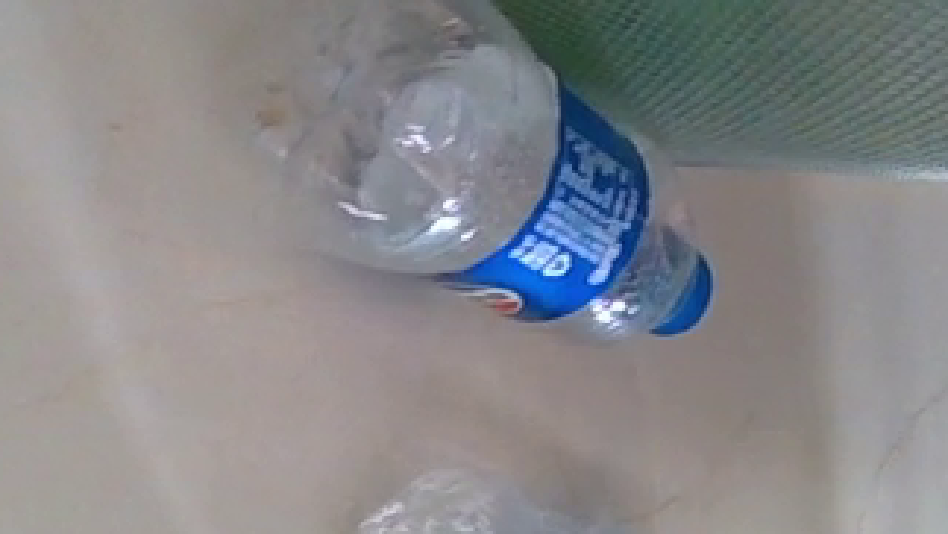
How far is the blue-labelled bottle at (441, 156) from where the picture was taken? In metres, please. About 0.226 m.
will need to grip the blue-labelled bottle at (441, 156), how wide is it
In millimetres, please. About 53 mm.
